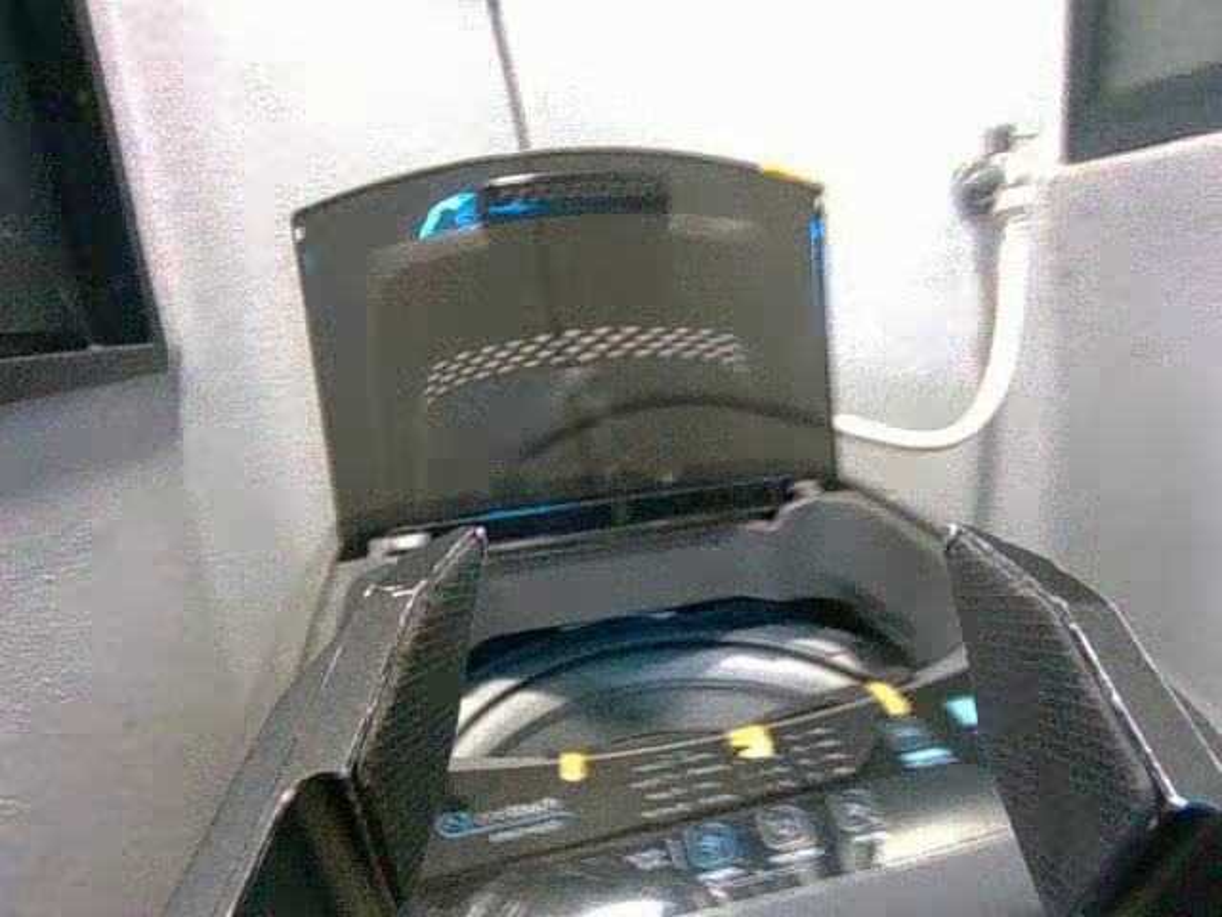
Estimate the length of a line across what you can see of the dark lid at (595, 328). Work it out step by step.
Actual size ≈ 40.0 cm
Edges: (316, 367), (821, 298)
Size in the image = √((821 − 316)² + (367 − 298)²) = 510 px
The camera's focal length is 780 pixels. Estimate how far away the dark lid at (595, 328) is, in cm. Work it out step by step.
Depth = focal length × actual size ÷ size in the image = 780 × 40.0 ÷ 510 = 61.2 cm
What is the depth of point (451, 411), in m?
0.583
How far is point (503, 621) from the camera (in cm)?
60.2
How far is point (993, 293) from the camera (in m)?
0.762
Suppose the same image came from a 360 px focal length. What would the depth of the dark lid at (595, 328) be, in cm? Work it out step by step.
Depth = focal length × actual size ÷ size in the image = 360 × 40.0 ÷ 510 = 28.2 cm
